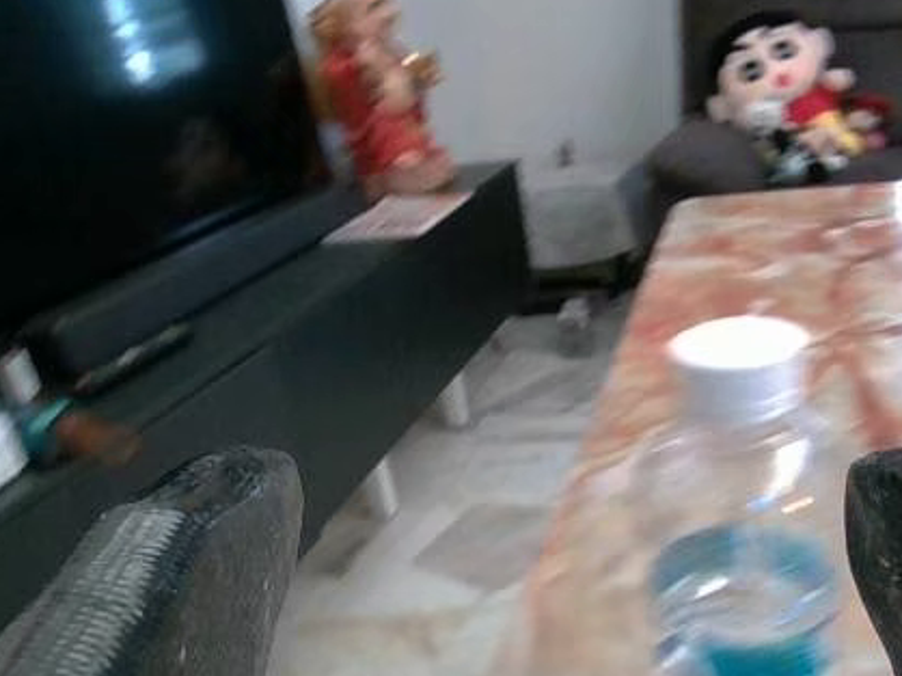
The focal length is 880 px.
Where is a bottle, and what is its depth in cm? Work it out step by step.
Location: (732, 493)
Edge pixels: (649, 574), (830, 557)
Apparent size = √((830 - 649)² + (574 - 557)²) = 182 px
Actual size ≈ 4.7 cm
Depth = focal length · actual size / apparent size = 880 · 4.7 / 182 = 22.7 cm
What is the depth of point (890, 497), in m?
0.089
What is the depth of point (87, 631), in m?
0.060
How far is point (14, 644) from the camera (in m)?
0.060
